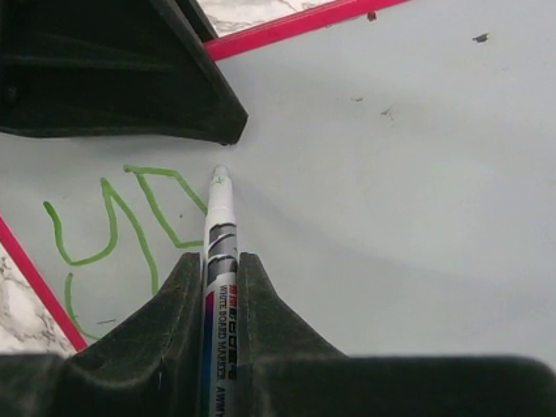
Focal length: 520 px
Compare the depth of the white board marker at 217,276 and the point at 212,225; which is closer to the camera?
the white board marker at 217,276
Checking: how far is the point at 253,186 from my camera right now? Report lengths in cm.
19.1 cm
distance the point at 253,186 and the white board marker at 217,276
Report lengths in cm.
6.8 cm
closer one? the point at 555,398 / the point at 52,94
the point at 555,398
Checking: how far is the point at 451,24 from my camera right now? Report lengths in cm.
16.5 cm
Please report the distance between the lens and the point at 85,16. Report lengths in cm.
13.2 cm
